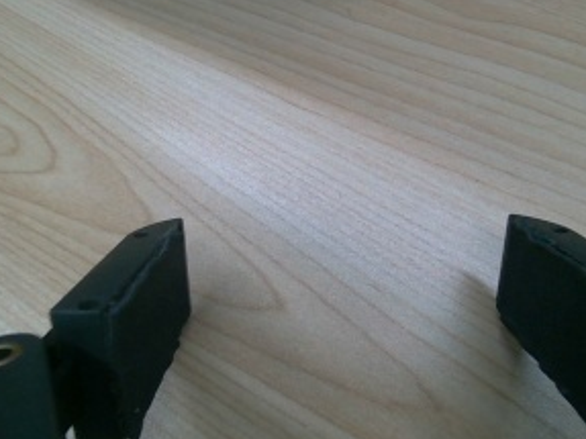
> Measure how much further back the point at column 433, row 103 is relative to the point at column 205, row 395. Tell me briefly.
Approximately 3.8 cm.
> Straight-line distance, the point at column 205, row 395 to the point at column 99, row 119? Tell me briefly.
Around 8.7 cm, point to point.
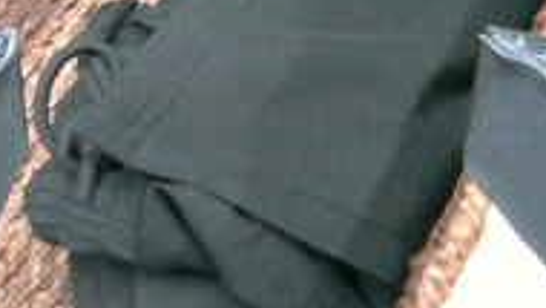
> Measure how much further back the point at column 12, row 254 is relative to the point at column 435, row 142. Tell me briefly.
Approximately 4.1 cm.
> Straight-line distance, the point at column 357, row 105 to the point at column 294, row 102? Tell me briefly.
Around 2.1 cm, point to point.
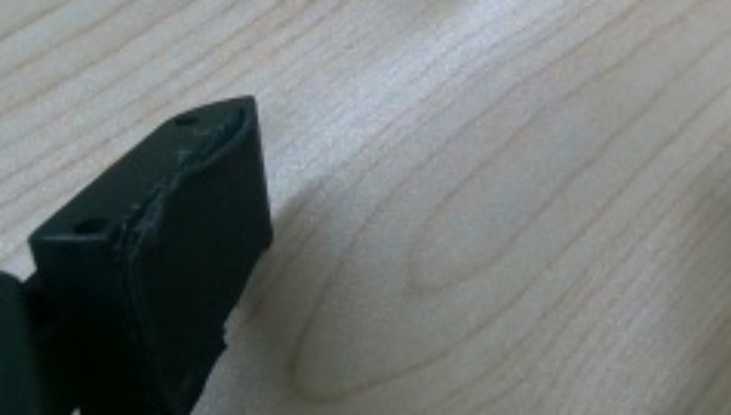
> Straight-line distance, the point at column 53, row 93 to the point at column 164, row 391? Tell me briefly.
Around 7.4 cm, point to point.
